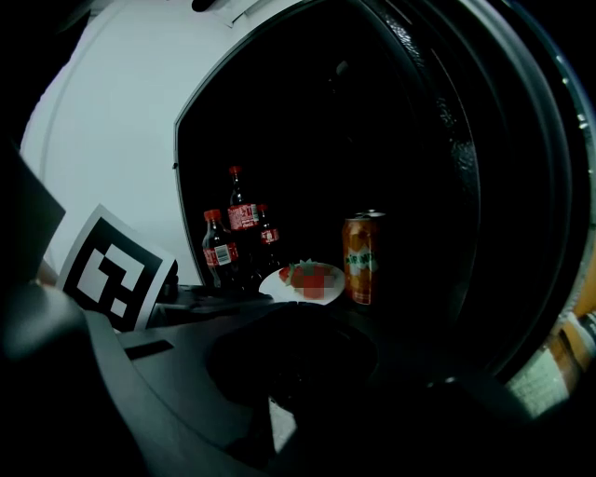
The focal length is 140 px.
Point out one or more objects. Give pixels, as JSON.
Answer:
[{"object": "plate", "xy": [278, 280]}]

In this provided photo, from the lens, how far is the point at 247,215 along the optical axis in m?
0.257

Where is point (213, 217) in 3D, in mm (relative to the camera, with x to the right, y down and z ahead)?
(-144, -32, 218)

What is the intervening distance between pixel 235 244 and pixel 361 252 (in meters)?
0.202

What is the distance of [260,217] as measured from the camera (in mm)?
311

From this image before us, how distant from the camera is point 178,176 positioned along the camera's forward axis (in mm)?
201

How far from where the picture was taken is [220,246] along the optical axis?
21.2 cm

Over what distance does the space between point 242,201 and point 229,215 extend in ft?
0.122

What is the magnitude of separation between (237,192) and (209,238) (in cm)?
10.5

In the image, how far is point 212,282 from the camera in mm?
243

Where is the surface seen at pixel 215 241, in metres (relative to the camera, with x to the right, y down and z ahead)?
(-0.136, 0.009, 0.212)

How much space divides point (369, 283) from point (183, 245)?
532 millimetres

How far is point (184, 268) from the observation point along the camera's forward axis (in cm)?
40.9

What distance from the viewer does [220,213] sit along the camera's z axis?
0.227 meters

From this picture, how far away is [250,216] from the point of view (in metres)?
0.262
